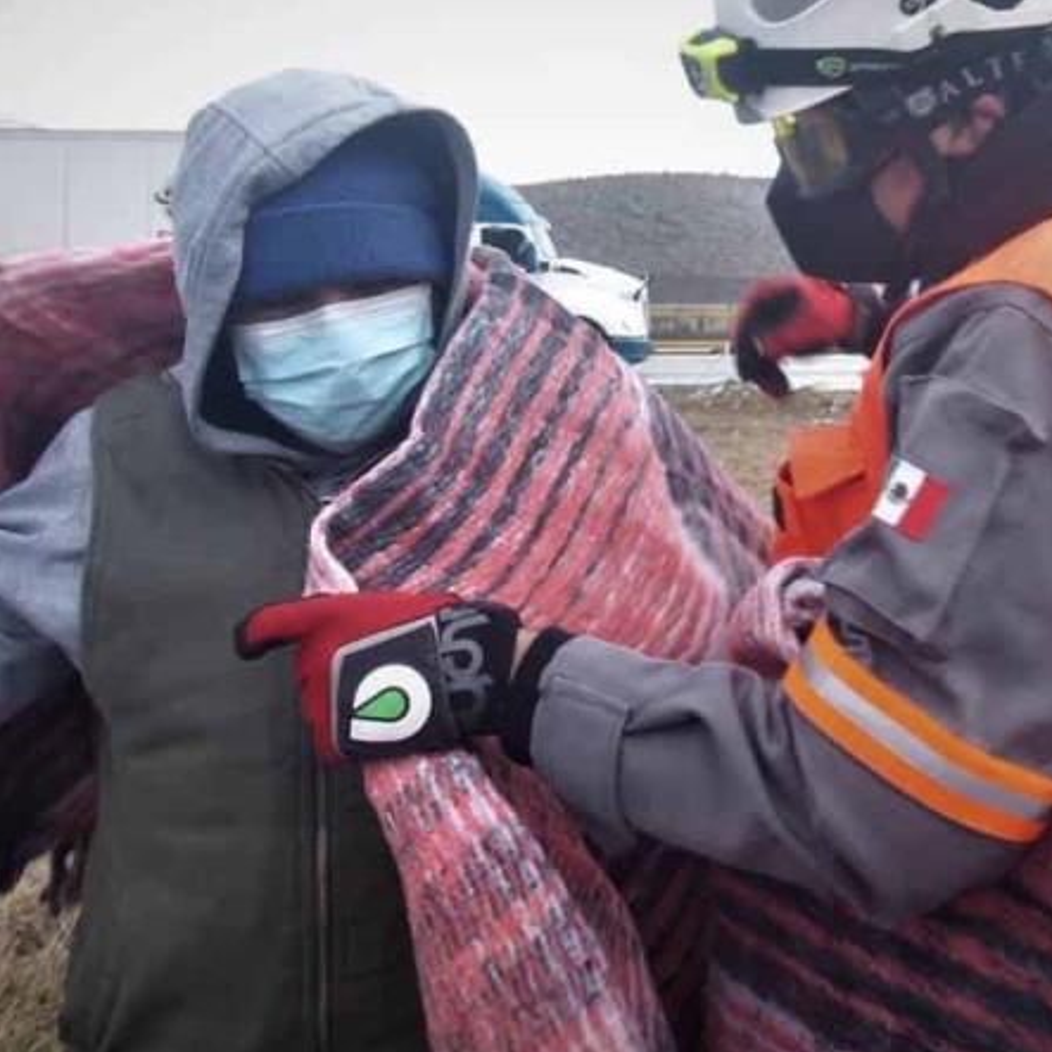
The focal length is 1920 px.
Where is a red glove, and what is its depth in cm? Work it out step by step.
Position in the image: (390, 668)
Endpoints: (236, 651), (509, 680)
Span in pixels = √((509 - 236)² + (680 - 651)²) = 275 px
True span ≈ 17.0 cm
Depth = focal length × true span / span in pixels = 1920 × 17.0 / 275 = 118.7 cm
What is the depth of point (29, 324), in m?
1.461
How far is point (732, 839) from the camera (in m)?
1.098
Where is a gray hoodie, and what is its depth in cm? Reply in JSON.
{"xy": [22, 556], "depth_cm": 137.5}
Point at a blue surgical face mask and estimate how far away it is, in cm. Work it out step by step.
Position in the image: (340, 366)
Endpoints: (245, 390), (435, 338)
Span in pixels = √((435 - 245)² + (390 - 338)²) = 197 px
True span ≈ 14.4 cm
Depth = focal length × true span / span in pixels = 1920 × 14.4 / 197 = 140.3 cm
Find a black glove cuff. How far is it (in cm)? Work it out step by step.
Position in the image: (528, 694)
Endpoints: (509, 756), (549, 628)
Span in pixels = √((549 - 509)² + (756 - 628)²) = 134 px
True span ≈ 8.3 cm
Depth = focal length × true span / span in pixels = 1920 × 8.3 / 134 = 118.9 cm
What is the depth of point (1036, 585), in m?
1.040
